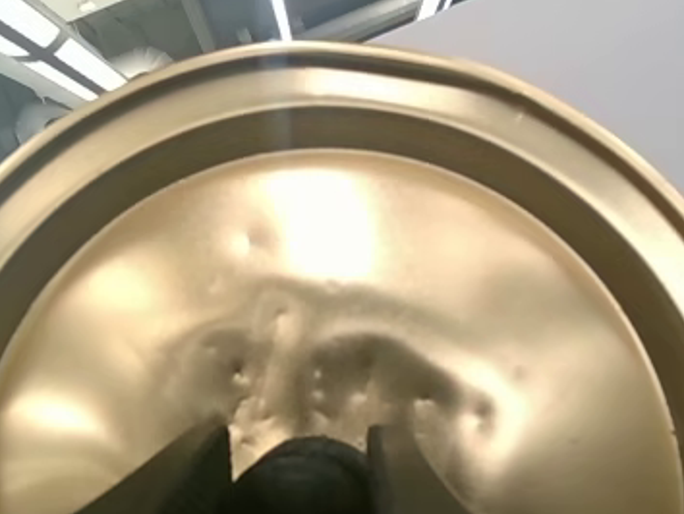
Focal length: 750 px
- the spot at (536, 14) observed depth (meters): 0.463
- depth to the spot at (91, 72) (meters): 2.216
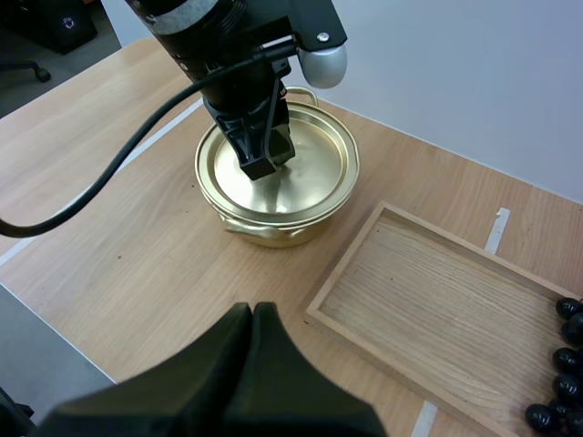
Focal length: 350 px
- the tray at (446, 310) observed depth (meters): 0.343
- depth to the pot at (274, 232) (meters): 0.308
